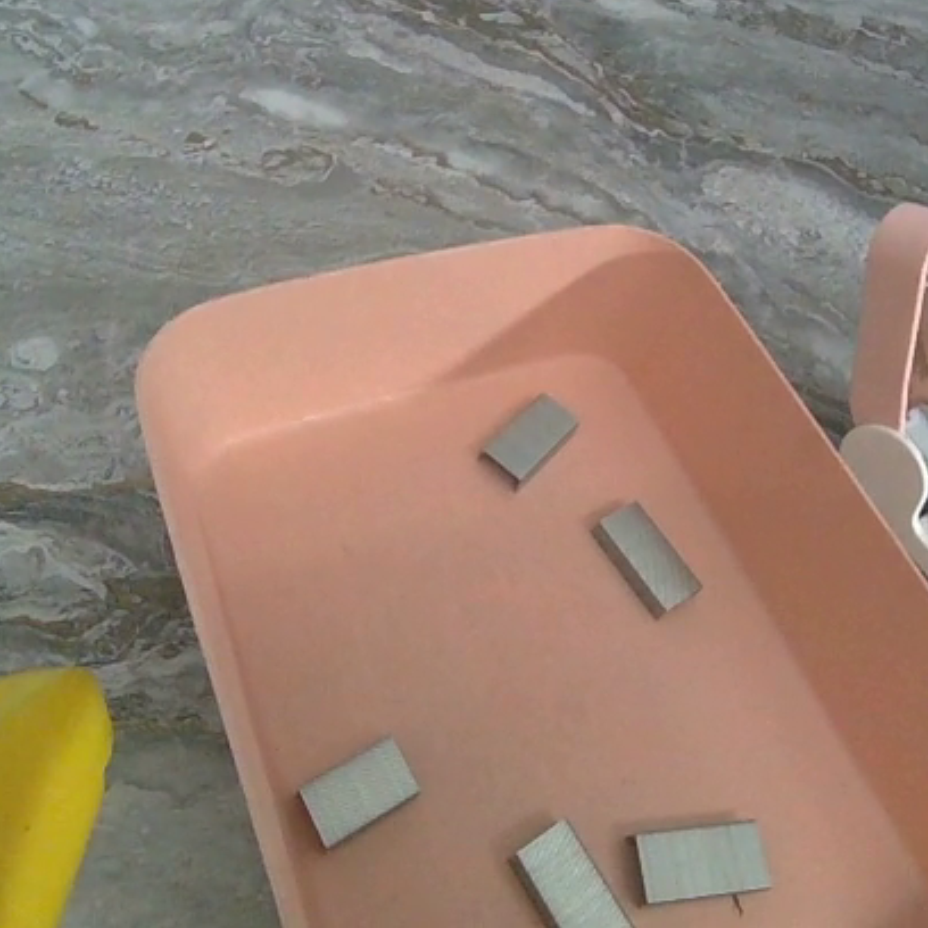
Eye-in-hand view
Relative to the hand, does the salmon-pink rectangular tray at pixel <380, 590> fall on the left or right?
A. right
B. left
B
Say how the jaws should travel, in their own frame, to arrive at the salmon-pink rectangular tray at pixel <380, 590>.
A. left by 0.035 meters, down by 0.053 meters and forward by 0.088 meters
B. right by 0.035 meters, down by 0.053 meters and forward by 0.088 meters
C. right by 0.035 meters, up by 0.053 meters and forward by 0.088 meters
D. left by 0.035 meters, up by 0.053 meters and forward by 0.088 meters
A
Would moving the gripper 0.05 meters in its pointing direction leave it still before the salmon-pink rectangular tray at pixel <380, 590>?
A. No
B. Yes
B
